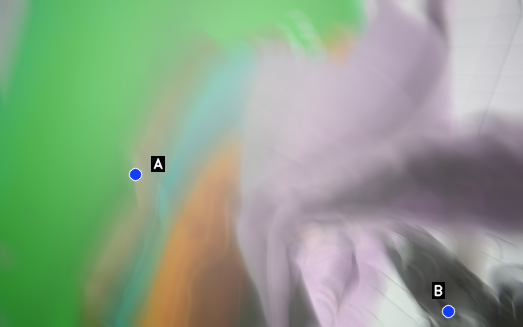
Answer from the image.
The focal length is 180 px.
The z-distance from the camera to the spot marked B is 7.3 in.
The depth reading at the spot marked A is 4.3 in.
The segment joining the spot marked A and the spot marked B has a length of 12.1 in.
